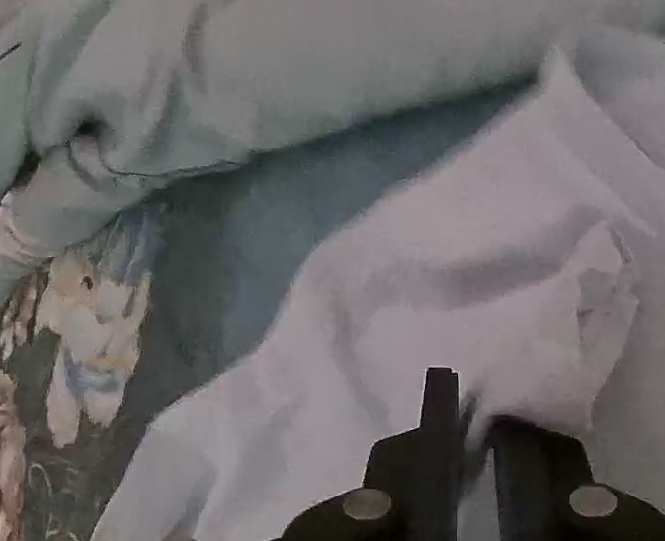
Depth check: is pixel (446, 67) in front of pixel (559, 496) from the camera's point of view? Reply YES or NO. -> NO
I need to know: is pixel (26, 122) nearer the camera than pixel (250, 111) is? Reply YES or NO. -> NO
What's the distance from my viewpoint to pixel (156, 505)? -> 0.235m
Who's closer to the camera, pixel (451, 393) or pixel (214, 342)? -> pixel (451, 393)
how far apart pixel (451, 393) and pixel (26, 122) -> 0.341m
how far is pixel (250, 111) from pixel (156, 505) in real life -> 0.169m
